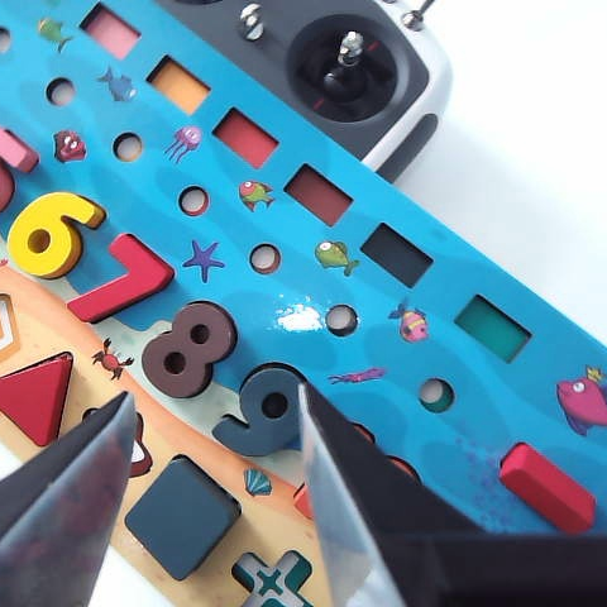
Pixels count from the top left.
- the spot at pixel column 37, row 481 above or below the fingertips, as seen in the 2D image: below
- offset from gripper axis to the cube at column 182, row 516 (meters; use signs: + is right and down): -0.017, 0.085
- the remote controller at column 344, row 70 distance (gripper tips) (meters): 0.182
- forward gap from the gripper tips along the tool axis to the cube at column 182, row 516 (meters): 0.051
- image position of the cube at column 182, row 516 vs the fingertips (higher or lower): lower
